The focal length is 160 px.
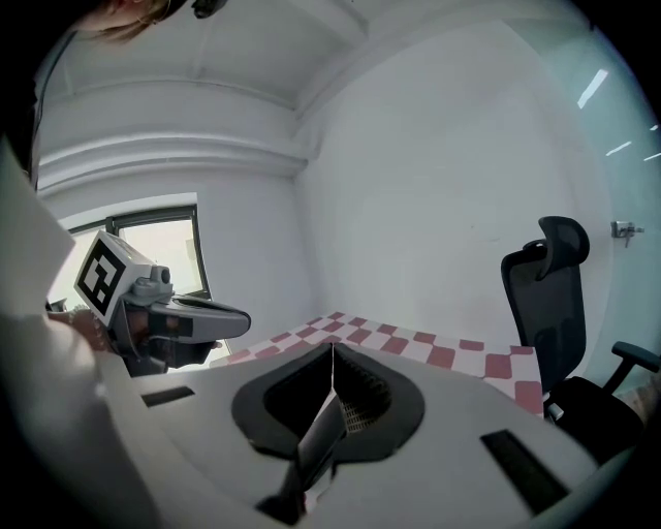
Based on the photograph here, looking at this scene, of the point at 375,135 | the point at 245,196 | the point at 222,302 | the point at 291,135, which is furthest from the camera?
the point at 291,135

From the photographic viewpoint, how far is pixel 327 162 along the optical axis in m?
1.26

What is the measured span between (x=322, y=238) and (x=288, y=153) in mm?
884

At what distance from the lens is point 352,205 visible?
117.8cm

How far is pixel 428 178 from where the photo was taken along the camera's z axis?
0.77 meters

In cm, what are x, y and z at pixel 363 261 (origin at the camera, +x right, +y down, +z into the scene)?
(24.2, -2.5, 121.7)

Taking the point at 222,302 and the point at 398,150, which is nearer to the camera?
the point at 398,150

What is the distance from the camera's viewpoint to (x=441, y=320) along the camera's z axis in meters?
0.85

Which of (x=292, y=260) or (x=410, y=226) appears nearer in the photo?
(x=410, y=226)

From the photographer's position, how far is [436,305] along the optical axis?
34.29 inches

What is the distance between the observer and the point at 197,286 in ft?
4.07

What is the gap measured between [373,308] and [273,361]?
1242mm

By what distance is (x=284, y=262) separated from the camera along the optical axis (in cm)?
156.3

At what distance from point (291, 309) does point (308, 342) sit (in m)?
1.12

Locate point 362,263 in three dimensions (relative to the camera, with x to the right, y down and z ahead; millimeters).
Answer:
(235, -8, 1225)

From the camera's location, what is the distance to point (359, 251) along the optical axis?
48.04 inches

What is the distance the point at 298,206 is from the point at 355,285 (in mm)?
1075

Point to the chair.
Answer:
[547,299]
